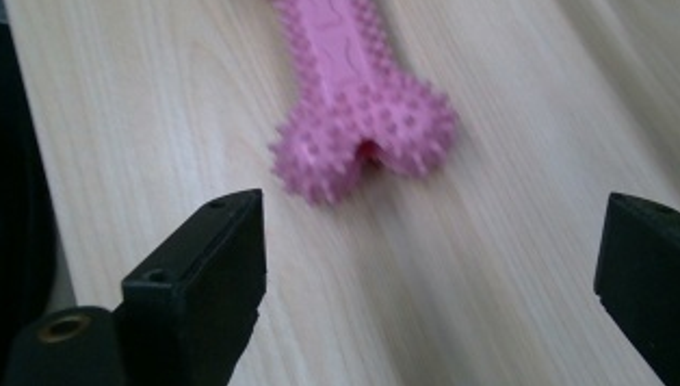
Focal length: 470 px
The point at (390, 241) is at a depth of 158 mm.
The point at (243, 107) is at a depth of 179 mm.
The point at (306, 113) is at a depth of 145 mm.
